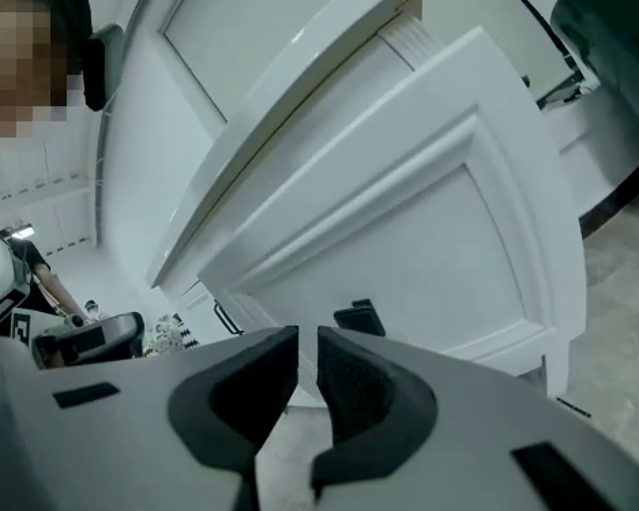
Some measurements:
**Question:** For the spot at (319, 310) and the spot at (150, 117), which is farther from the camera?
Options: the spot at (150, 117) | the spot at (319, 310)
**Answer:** the spot at (150, 117)

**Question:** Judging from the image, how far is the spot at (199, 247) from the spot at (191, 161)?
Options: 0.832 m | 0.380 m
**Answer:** 0.832 m

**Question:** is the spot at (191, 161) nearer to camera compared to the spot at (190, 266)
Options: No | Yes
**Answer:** No

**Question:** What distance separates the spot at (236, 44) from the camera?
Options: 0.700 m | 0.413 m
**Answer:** 0.700 m

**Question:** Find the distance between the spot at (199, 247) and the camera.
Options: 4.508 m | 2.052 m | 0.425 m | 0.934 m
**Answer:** 0.425 m

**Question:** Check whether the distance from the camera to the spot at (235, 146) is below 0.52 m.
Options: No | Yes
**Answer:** Yes

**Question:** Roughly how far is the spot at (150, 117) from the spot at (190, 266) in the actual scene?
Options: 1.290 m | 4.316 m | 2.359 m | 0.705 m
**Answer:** 1.290 m

